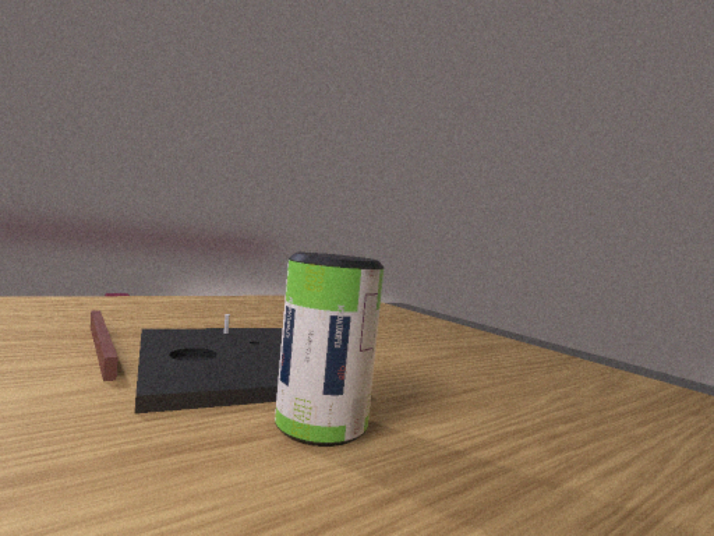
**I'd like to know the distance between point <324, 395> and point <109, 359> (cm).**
19.7

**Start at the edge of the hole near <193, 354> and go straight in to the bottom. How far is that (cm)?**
0.8

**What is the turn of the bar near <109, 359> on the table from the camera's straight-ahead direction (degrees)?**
35

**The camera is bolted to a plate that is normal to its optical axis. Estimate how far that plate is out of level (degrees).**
86

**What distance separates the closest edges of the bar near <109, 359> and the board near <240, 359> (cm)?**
1.5

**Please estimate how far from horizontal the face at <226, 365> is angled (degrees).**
0

